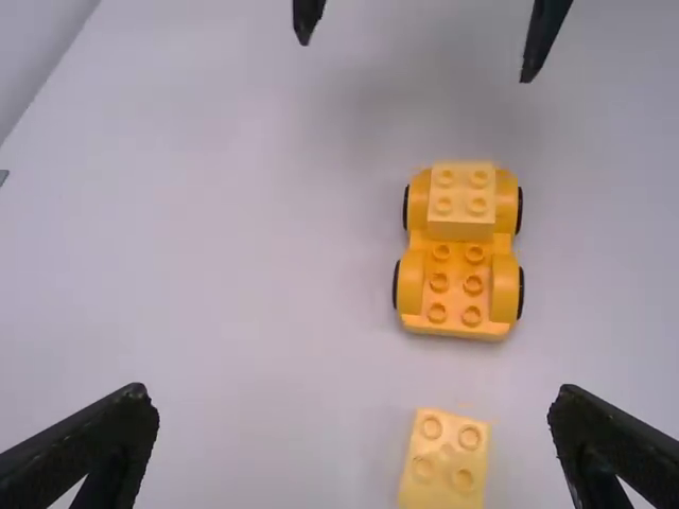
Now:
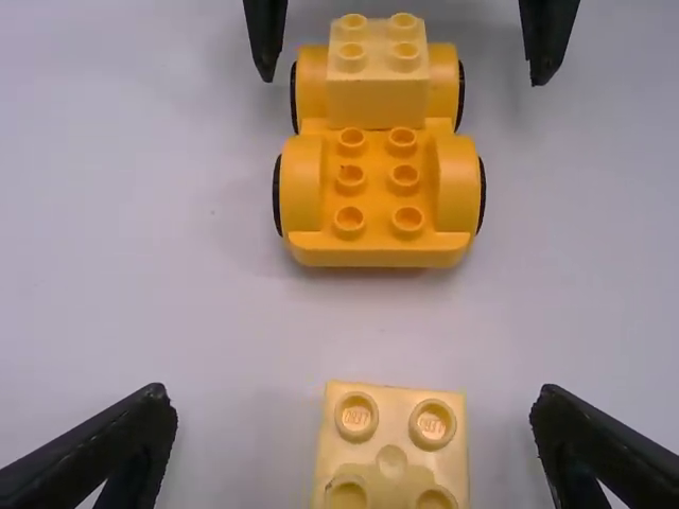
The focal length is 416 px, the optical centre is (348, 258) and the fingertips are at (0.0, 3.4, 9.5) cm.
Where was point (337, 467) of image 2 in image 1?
[420, 450]
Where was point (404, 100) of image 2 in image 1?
[477, 231]
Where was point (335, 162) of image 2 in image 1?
[431, 269]
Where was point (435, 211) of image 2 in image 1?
[490, 307]
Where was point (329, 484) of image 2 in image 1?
[415, 457]
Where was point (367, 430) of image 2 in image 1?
[436, 435]
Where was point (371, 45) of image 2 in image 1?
[457, 194]
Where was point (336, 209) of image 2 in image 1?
[430, 302]
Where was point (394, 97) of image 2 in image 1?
[470, 230]
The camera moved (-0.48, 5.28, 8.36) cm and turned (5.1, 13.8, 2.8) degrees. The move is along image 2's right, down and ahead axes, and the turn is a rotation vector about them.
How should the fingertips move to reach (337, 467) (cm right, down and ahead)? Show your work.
Same point in image 1: (420, 450)
Lens distortion: small, but the shift is too small to rely on once the turn is undone
Depth by eye ~ 8.4 cm
Right of the camera = (x - centre x) * depth / focal length = (337 - 348) * 8.4 / 416 = -0.2 cm
Down from the camera = (y - centre y) * depth / focal length = (467 - 258) * 8.4 / 416 = 4.2 cm
Offset = (right, down, depth) - fingertips = (-0.2, 4.2, 8.4) - (0.0, 3.4, 9.5) = (-0.2, 0.8, -1.1) cm
Between the fingers? yes
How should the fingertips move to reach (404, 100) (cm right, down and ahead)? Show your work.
Same point in image 1: (477, 231)
Lens distortion: small
Corrected for the turn = (477, 231) rotated by (-5.1, -13.8, -2.8) degrees = (372, 265)
Shift in y = 265 - 100 = 165 px
Pixels from centre = 265 - 258 = 7 px
Depth = (focal length * move down - pixels from centre * move ahead) / shift = (416 * 5.28 - 7 * 8.36) / 165 = (2196.48 - 58.52) / 165 = 2137.96 / 165 = 13.0 cm
Right of the camera = (x - centre x) * depth / focal length = (404 - 348) * 13.0 / 416 = 1.8 cm
Down from the camera = (y - centre y) * depth / focal length = (100 - 258) * 13.0 / 416 = -4.9 cm
Offset = (right, down, depth) - fingertips = (1.8, -4.9, 13.0) - (0.0, 3.4, 9.5) = (1.8, -8.3, 3.5) cm
Between the fingers? no
